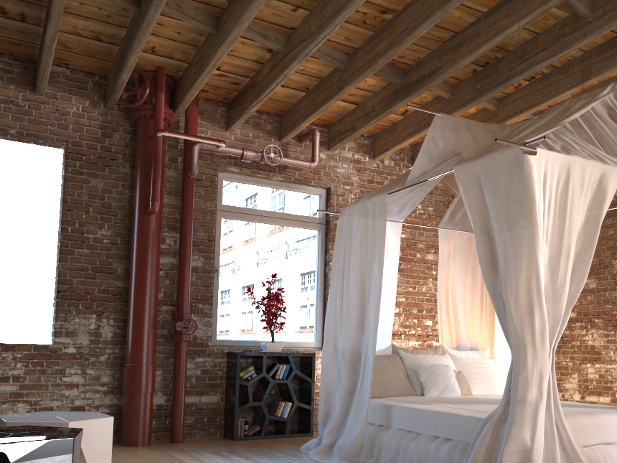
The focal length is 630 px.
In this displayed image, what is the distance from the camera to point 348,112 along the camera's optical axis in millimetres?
6866

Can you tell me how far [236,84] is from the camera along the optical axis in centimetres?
631

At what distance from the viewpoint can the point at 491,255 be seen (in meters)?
3.92

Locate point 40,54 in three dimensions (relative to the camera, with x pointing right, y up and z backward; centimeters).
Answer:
(-217, 141, -550)

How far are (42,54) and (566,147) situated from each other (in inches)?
158

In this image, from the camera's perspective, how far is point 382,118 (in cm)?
632

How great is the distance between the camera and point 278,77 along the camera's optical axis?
556cm

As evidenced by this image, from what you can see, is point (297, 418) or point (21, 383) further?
point (297, 418)

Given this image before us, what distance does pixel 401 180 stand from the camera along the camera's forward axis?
5.33 m

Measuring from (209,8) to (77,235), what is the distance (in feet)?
7.58

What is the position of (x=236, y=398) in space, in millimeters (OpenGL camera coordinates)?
(-686, -1597, -5983)

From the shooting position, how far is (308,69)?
599 centimetres

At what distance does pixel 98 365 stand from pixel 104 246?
108 centimetres

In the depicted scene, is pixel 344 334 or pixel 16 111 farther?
pixel 16 111

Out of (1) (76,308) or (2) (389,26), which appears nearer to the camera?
(2) (389,26)

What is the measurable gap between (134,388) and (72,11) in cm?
309

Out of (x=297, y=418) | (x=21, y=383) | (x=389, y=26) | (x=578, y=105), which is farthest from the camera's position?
(x=297, y=418)

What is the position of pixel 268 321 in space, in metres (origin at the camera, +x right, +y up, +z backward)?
(-0.40, -0.90, -6.32)

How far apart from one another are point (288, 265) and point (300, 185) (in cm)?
90

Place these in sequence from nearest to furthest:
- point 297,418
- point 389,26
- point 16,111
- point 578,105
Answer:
point 578,105
point 389,26
point 16,111
point 297,418

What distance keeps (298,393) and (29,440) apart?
420cm

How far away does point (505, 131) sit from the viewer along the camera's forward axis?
4602 mm

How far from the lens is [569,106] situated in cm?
437
